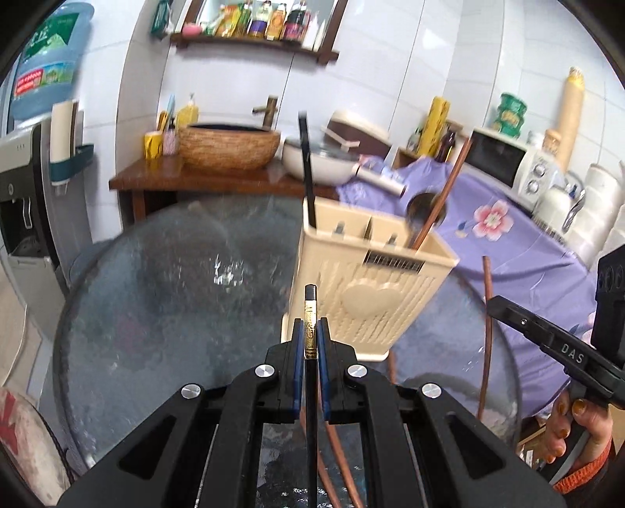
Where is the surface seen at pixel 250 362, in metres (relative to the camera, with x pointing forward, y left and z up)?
(0.238, 0.067, -0.108)

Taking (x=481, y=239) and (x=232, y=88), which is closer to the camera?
(x=481, y=239)

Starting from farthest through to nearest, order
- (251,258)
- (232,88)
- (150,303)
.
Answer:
(232,88), (251,258), (150,303)

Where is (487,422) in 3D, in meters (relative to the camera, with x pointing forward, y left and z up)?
(0.204, -0.239, -0.217)

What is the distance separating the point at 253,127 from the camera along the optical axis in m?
0.88

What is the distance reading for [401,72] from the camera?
0.93 metres

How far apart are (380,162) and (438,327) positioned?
2.470ft

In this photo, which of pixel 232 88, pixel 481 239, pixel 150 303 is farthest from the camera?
pixel 232 88

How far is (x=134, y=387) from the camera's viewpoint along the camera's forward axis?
167 millimetres

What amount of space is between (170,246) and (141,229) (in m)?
0.09

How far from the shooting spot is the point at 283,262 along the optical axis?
1.323 feet

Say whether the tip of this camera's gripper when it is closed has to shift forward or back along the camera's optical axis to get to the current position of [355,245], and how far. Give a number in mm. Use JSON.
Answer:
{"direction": "forward", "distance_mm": 41}

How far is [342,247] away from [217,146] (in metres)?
0.65

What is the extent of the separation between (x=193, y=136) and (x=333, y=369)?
774 millimetres

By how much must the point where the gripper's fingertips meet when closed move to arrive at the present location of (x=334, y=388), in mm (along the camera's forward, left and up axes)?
(-56, -8, -8)

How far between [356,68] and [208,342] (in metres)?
1.29

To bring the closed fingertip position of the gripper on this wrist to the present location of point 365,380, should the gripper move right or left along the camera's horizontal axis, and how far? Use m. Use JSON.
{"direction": "right", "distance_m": 0.018}

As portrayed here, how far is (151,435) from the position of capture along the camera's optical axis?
0.143 feet

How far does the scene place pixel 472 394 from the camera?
0.805ft

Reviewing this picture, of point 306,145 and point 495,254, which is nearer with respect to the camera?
point 306,145

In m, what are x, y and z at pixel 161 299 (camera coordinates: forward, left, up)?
(0.270, 0.199, -0.049)

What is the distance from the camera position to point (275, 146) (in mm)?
778

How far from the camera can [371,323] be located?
231 mm

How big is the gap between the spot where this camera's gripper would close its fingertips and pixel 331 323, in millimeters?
101

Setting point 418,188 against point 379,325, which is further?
point 418,188

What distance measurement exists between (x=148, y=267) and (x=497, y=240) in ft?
3.10

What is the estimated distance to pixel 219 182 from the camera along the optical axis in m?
0.66
